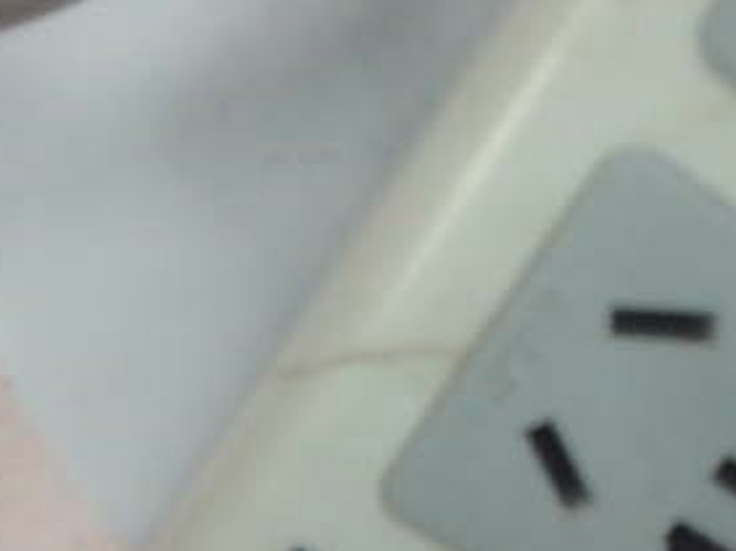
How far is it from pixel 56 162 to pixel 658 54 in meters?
0.066

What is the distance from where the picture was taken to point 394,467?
0.300 feet

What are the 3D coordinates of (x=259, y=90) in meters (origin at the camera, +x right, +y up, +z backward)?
(-0.010, 0.018, -0.121)

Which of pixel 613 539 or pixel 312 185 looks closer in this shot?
pixel 613 539

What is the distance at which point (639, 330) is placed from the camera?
8.7 centimetres

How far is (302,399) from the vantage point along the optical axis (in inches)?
3.63

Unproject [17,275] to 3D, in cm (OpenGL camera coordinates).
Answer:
(-3.4, 0.0, -12.8)

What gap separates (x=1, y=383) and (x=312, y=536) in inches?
2.01

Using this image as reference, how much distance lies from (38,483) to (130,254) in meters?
0.028

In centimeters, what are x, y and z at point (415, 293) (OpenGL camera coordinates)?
(0.3, -0.1, -8.8)

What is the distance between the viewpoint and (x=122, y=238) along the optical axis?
0.414ft

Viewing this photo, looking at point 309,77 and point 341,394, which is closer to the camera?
point 341,394

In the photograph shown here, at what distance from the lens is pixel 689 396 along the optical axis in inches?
3.46

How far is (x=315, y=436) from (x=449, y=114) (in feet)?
0.086

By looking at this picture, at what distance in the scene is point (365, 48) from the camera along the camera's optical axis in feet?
0.390

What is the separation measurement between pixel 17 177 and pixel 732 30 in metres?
0.074

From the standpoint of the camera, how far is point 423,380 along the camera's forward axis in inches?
3.52

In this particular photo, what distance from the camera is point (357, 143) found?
121 mm

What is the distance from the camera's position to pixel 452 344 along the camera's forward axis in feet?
0.290

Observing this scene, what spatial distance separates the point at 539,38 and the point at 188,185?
0.164ft

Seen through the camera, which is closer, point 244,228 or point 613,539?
point 613,539
